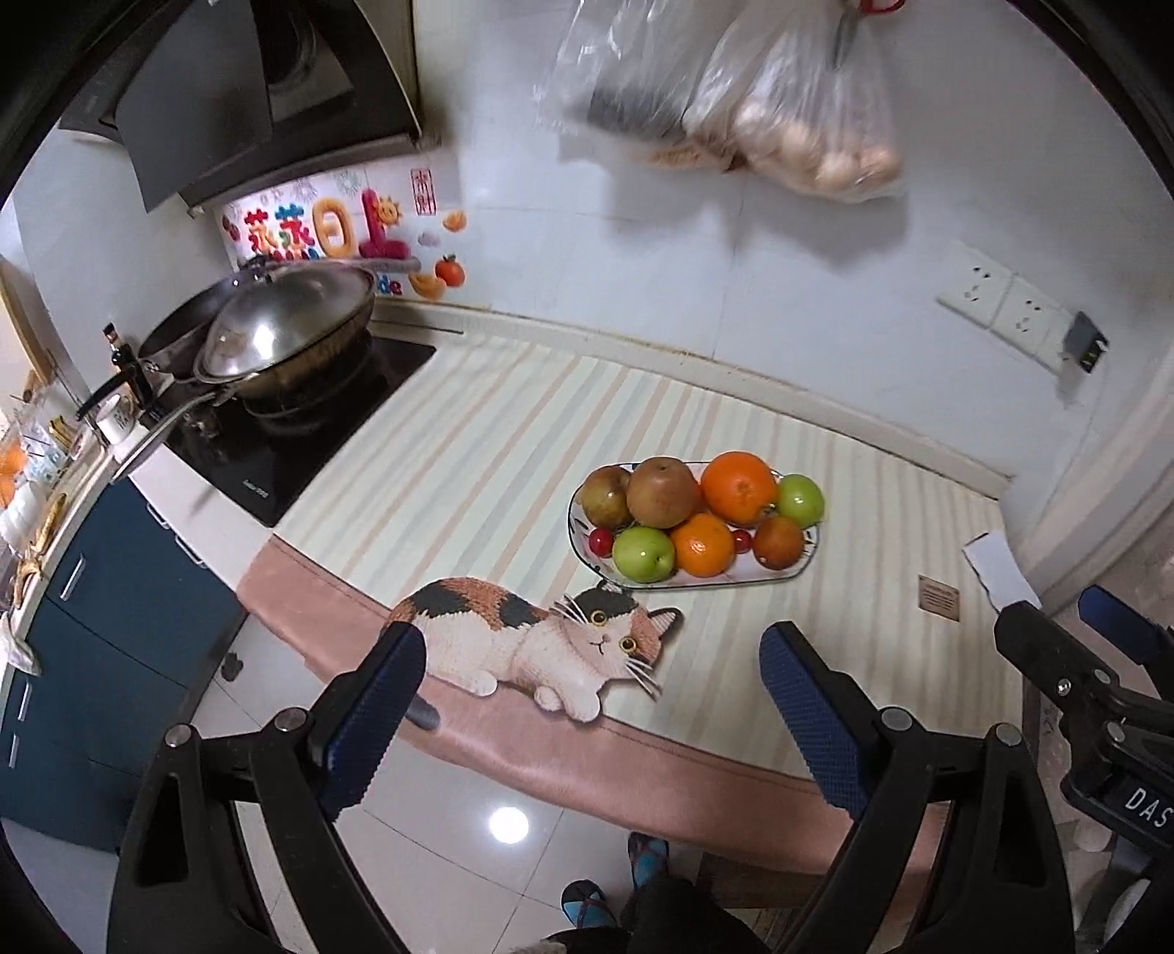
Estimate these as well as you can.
Measured across, the green apple at 646,555 comes to 6 cm.
Ranking the green apple at 646,555 and the wok at 303,339 by depth, the farther comes out as the wok.
The dark brownish fruit at 780,538 lies at roughly 42 cm from the camera.
Straight-line distance, the green apple at 646,555 to the wok at 303,339: 50 cm.
